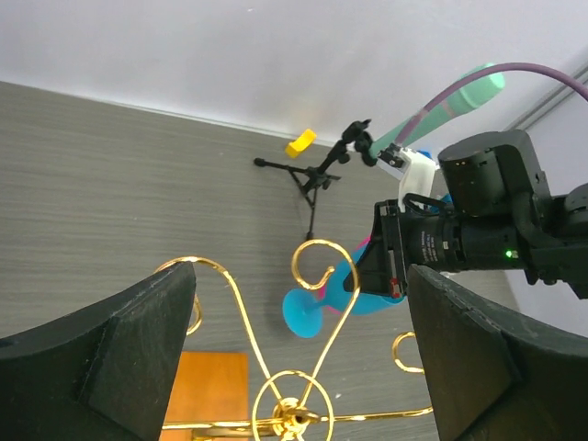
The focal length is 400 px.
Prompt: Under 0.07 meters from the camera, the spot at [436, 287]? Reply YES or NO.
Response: NO

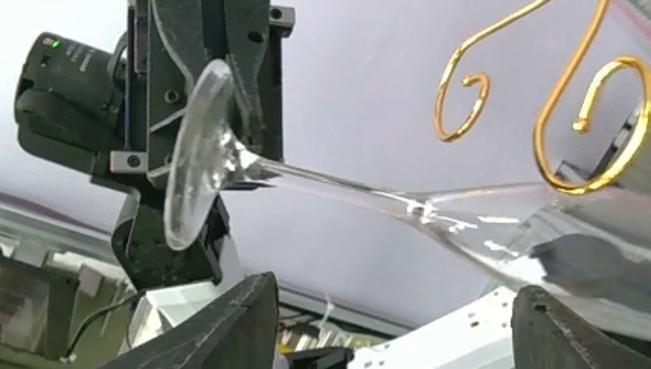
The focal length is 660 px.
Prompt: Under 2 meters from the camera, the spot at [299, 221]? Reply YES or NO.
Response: YES

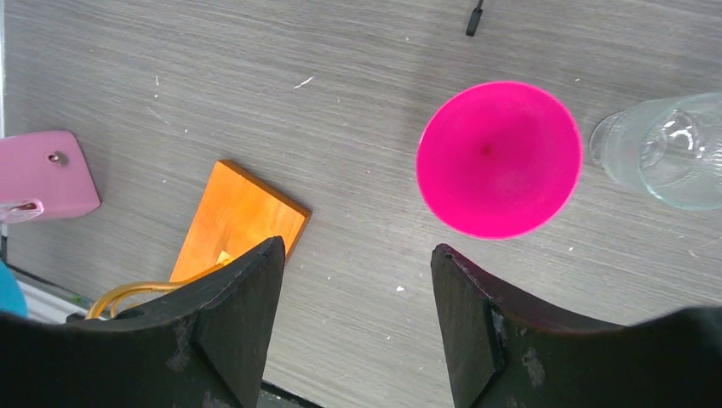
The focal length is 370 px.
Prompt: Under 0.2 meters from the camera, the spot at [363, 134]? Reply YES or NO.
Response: NO

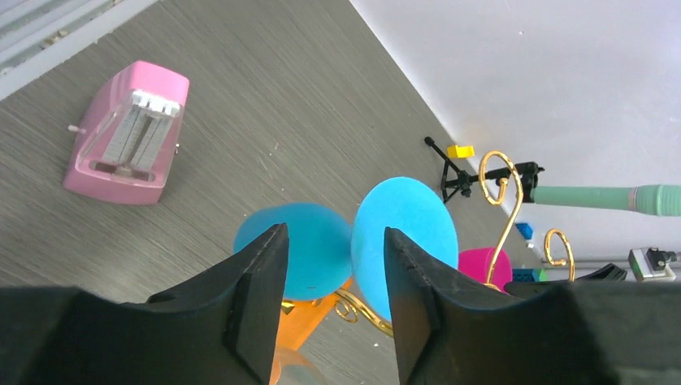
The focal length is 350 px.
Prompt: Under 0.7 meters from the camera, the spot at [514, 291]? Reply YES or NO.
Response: YES

